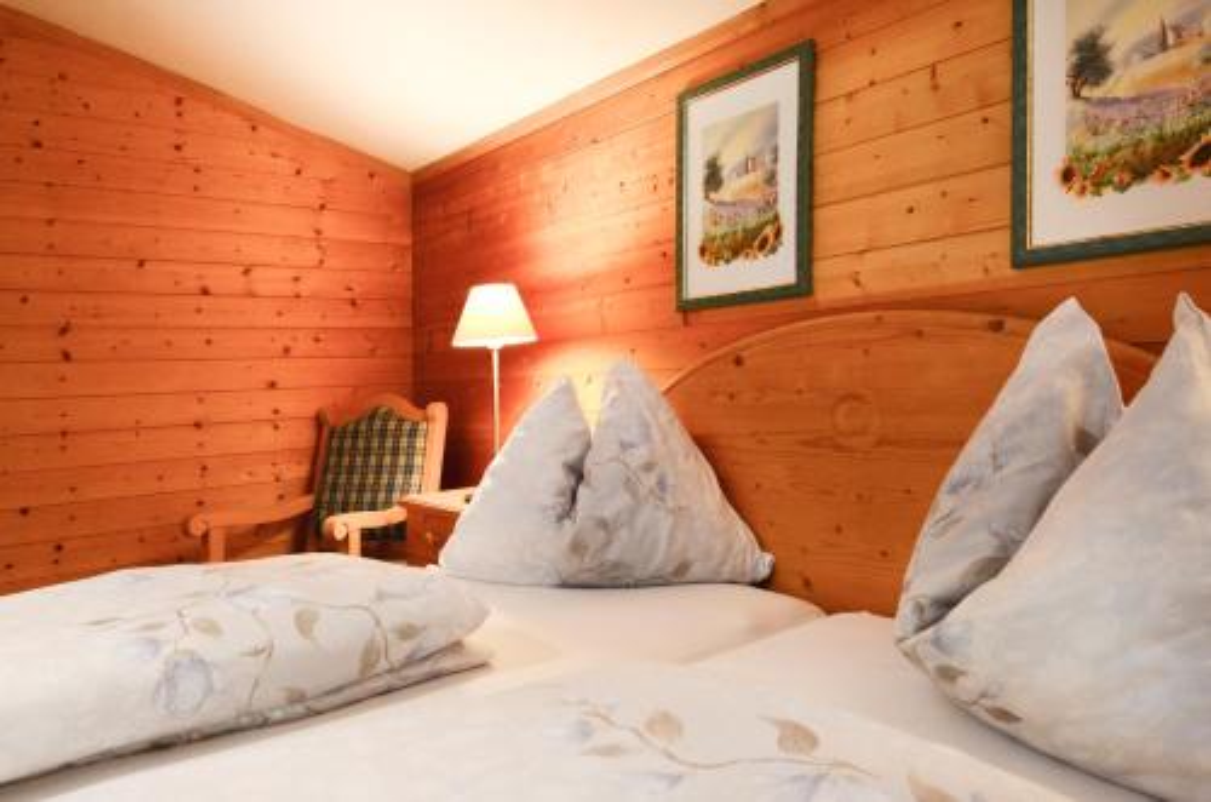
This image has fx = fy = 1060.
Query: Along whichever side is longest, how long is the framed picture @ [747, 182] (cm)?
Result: 63.1 centimeters
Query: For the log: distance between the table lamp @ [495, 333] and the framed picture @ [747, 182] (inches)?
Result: 38.4 inches
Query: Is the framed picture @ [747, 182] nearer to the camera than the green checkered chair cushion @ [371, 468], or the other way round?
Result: the framed picture
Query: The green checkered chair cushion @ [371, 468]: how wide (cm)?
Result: 33.7 centimeters
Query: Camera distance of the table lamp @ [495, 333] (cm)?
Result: 328.8 centimeters
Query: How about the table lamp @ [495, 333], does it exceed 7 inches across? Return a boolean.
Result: true
